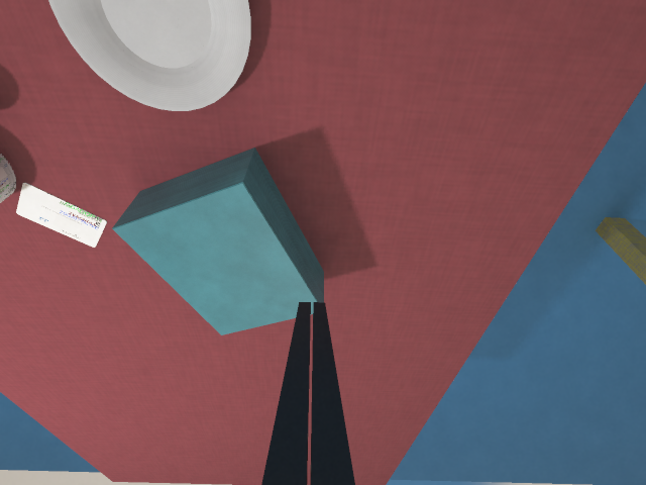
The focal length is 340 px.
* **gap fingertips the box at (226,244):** 25 centimetres
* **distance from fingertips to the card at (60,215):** 42 centimetres
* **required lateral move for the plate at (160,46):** Left
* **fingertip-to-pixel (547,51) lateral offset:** Right: 19 centimetres
